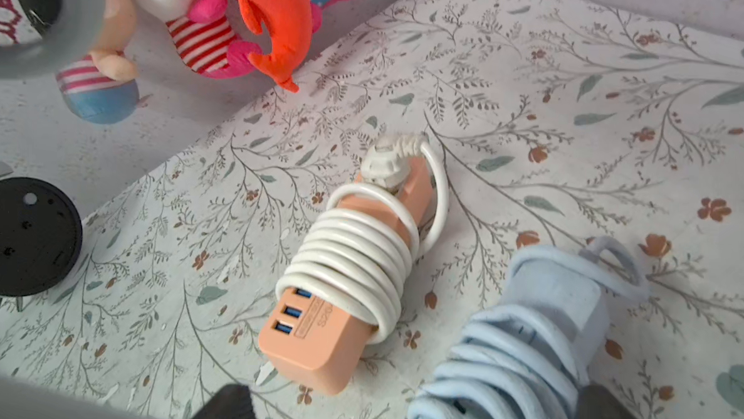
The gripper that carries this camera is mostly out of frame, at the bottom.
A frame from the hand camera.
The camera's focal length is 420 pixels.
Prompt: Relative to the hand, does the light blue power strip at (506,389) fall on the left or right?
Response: Right.

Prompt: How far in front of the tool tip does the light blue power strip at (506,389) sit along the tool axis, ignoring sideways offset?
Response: 0.057 m.

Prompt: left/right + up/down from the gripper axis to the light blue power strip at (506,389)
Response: Right: 0.038 m, then down: 0.067 m.

